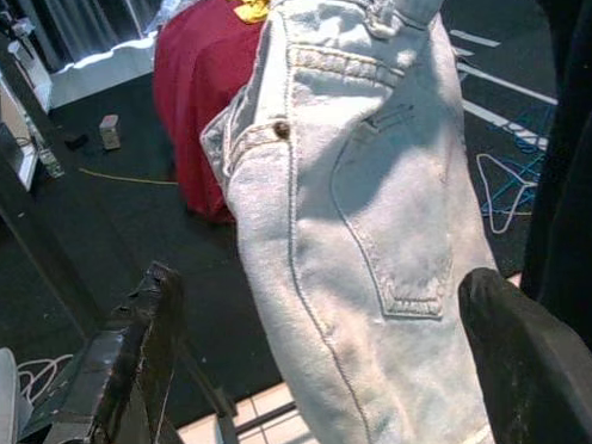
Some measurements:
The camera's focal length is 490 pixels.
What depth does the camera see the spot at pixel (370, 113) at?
25.3 cm
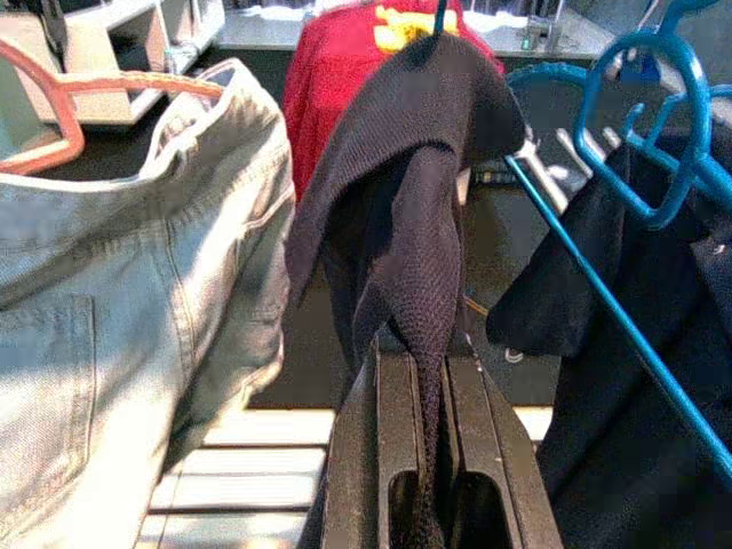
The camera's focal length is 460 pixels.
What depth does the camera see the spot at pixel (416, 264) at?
9.8 cm
